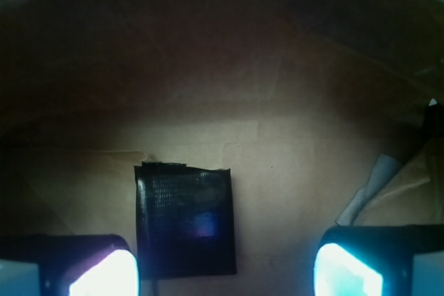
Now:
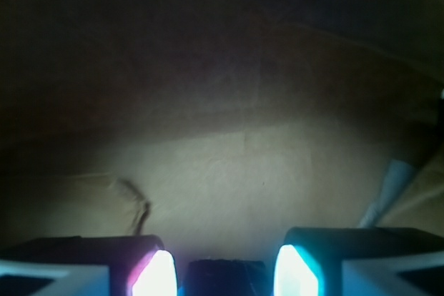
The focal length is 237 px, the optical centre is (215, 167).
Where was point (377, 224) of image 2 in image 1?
[366, 206]
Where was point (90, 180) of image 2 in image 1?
[115, 155]
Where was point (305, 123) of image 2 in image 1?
[311, 117]
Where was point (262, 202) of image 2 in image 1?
[270, 183]
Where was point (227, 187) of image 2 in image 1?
[240, 169]
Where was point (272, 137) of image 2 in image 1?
[282, 127]
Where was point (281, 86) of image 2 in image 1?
[295, 82]
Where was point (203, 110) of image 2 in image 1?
[223, 98]
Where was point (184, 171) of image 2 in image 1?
[203, 152]
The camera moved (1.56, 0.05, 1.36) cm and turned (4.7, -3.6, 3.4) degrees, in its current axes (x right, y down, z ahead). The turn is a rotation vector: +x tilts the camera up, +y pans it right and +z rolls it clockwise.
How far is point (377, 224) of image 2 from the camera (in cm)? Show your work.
Same point in image 1: (366, 206)
Lens distortion: too large to triangulate
Depth ≈ 9.8 cm
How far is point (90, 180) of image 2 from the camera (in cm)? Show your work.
Same point in image 1: (115, 155)
Lens distortion: small
With the camera's turn undone = (115, 155) rotated by (-4.7, 3.6, -3.4) degrees = (132, 180)
Shift in x = 132 - 90 = 42 px
Pixels from centre = 132 - 215 = -83 px
Depth = (focal length · move right - pixels from centre · move ahead) / shift = (237 · 1.56 - (-83) · 1.36) / 42 = (369.72 - (-112.88)) / 42 = 482.6 / 42 = 11.5 cm
